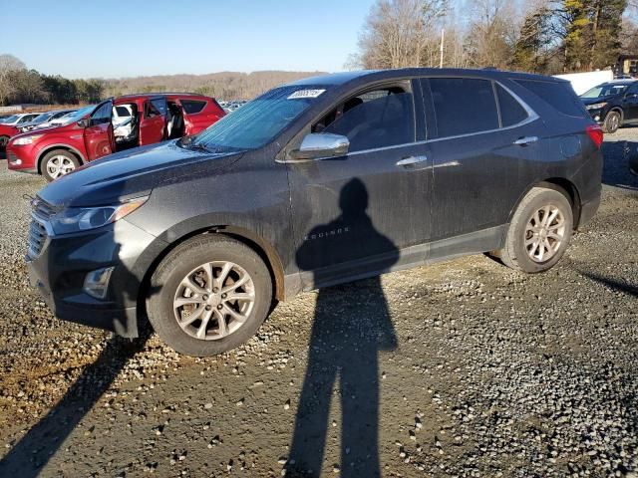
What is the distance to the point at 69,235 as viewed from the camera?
270 centimetres

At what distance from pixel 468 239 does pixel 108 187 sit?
2.77 meters

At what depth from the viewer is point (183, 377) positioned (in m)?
2.85

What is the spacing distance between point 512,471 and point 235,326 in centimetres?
183

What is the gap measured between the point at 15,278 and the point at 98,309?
2.39 m

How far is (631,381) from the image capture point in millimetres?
2645

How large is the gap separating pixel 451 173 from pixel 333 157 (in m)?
1.02

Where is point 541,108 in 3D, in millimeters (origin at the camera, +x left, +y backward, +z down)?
(-1998, -4074, -1175)

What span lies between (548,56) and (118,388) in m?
54.9

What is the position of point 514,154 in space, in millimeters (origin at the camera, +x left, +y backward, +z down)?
(-1652, -3832, -710)

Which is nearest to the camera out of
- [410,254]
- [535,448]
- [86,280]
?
[535,448]

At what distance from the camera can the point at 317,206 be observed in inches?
124

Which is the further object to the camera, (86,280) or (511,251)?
(511,251)

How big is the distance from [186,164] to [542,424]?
2563mm

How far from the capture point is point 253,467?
213 centimetres

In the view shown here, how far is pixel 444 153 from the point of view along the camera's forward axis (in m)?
3.55

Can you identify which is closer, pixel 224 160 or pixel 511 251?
pixel 224 160

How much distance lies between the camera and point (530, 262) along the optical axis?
411 cm

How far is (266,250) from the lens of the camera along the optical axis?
308cm

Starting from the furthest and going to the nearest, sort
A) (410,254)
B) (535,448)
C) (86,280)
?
(410,254), (86,280), (535,448)

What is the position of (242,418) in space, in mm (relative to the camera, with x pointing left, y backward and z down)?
(413, -2459, 974)

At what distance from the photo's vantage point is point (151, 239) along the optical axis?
2.71 meters
